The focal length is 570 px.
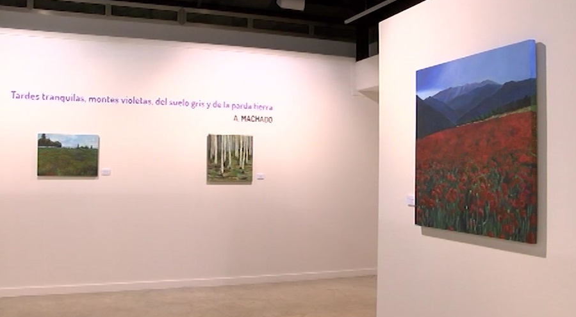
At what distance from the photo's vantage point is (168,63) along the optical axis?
25.6 ft

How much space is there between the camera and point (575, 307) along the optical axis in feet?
10.3

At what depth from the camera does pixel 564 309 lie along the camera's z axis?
3215 mm

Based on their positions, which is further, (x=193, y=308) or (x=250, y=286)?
(x=250, y=286)

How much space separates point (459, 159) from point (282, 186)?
14.9 ft

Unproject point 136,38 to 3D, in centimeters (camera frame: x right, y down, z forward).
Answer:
(-223, -177, 833)

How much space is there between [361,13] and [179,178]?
373 cm

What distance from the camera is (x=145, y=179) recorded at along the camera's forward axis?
7.64m

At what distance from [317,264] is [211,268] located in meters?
1.64

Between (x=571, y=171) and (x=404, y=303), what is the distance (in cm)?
190

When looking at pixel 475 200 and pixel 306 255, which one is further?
pixel 306 255

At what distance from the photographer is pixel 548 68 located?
338 cm

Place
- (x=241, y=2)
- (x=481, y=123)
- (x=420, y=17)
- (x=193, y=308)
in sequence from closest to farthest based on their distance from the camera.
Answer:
(x=481, y=123) → (x=420, y=17) → (x=193, y=308) → (x=241, y=2)

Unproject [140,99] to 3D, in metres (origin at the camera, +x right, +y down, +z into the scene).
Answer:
(-2.00, -0.80, 7.66)

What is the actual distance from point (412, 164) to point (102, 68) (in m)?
4.69

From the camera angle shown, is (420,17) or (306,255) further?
(306,255)

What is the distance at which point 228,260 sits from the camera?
8.04 m

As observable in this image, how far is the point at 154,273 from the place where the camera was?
302 inches

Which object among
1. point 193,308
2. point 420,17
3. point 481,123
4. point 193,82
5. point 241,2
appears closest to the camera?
point 481,123

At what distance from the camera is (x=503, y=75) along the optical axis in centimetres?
364

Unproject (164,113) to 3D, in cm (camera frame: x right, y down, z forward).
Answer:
(-169, -61, 776)

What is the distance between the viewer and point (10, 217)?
276 inches

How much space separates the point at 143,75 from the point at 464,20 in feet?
15.9
